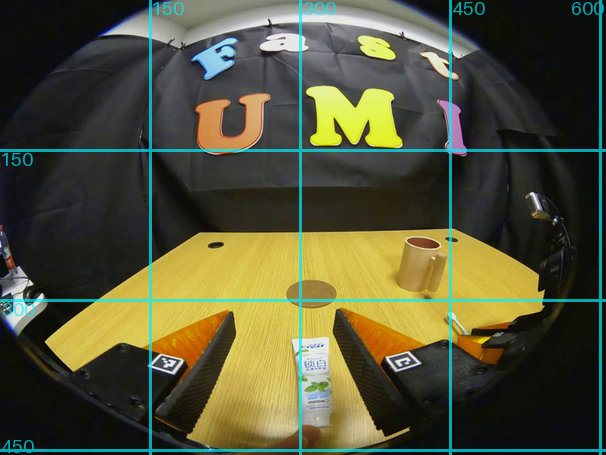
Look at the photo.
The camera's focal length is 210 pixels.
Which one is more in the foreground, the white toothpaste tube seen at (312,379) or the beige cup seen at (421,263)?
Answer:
That's the white toothpaste tube.
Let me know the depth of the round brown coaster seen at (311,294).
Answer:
The depth is 0.336 metres.
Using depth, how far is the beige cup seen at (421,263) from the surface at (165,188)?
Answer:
Somewhere around 0.812 metres.
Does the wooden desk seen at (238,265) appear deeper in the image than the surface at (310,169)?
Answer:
Nope.
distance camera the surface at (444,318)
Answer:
0.234 metres, roughly.
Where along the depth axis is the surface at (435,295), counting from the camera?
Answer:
Its depth is about 0.300 metres.
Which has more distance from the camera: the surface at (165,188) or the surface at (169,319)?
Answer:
The surface at (165,188) is further.
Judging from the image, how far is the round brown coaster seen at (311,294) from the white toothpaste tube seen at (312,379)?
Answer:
~0.187 metres
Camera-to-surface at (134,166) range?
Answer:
About 0.511 metres from the camera.
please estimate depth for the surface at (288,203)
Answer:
0.686 metres or so.
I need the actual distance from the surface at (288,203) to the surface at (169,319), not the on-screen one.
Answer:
It comes to 0.544 metres.
